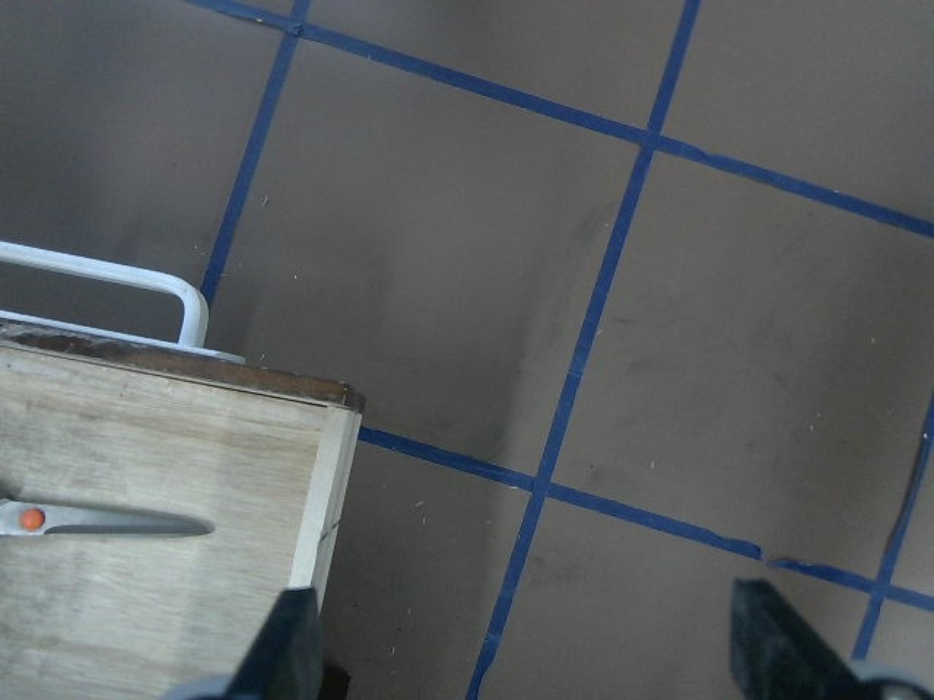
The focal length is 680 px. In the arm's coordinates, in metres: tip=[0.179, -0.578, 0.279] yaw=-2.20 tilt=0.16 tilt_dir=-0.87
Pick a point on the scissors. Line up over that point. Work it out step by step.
Scissors: pixel (21, 518)
Going straight down, the gripper lands at: (477, 463)
Gap right in the picture ≈ -0.220 m
Gap up in the picture ≈ -0.007 m
Picture right, in the arm's axes = (cos(yaw), sin(yaw)) = (cos(-2.20), sin(-2.20)) = (-0.589, -0.808)
Picture up, in the arm's axes = (-sin(yaw), cos(yaw)) = (0.808, -0.589)
Move = gap right × picture right + gap up × picture up = -0.220 × (-0.589, -0.808) + (-0.007) × (0.808, -0.589) = (0.124, 0.182) m
New position = tip + move = (0.179, -0.578) + (0.124, 0.182) = (0.303, -0.396) m
Distance to move = √(0.124² + 0.182²) = 0.220 m
Lined up before the move (within 0.02 m)? 0.220 ≥ 0.02, so no
